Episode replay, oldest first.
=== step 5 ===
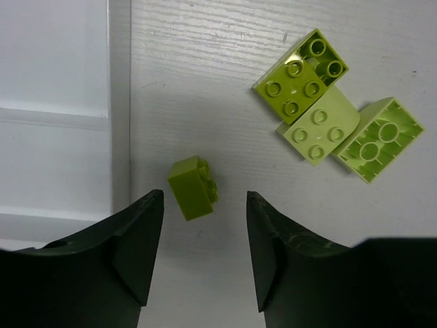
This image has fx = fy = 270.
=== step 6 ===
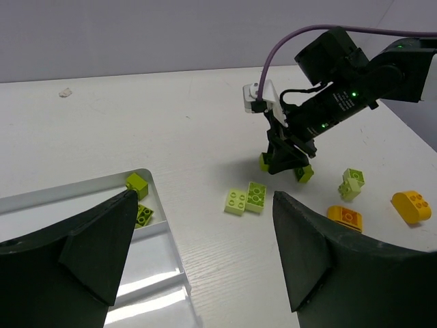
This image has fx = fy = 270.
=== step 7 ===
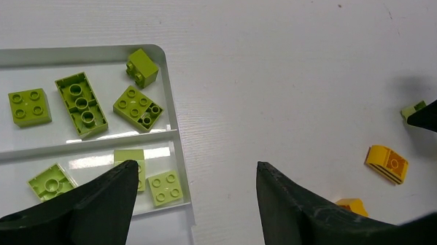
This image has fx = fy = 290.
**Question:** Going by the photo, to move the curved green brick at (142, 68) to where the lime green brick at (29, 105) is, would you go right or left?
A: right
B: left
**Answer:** B

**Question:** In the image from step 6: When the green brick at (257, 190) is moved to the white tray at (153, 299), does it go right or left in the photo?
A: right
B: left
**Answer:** B

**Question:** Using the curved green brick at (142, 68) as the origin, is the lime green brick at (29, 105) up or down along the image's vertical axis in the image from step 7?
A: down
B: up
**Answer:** A

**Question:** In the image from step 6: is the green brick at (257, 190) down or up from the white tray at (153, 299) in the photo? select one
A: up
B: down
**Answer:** A

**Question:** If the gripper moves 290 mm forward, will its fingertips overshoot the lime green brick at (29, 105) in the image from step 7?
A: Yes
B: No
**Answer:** A

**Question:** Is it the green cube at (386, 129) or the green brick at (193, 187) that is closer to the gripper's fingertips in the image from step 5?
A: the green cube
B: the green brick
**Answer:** B

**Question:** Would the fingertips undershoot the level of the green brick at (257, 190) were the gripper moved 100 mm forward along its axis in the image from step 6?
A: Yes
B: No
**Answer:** A

